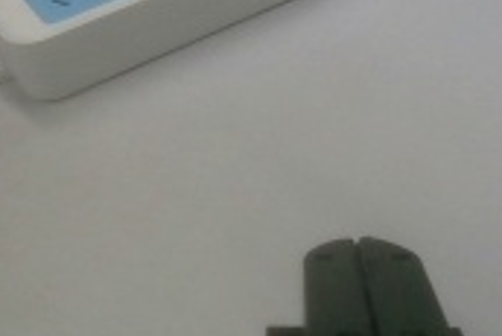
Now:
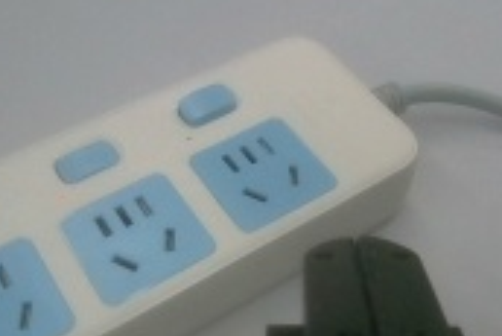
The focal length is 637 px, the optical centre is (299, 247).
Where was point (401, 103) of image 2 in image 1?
out of view
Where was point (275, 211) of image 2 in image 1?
out of view
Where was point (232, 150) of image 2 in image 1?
out of view
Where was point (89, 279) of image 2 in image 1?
out of view
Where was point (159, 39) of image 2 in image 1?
out of view
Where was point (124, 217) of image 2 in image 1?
out of view
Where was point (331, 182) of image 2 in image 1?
out of view
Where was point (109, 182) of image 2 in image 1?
out of view
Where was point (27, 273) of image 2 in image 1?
out of view
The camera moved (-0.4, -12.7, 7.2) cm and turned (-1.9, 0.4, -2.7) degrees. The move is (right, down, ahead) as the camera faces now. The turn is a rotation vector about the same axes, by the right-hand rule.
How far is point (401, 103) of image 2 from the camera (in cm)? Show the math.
Match in image 1: out of view, so can't triangulate
Estimated depth ≈ 22.9 cm
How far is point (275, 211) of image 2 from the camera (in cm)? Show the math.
Match in image 1: out of view, so can't triangulate
Estimated depth ≈ 18.6 cm
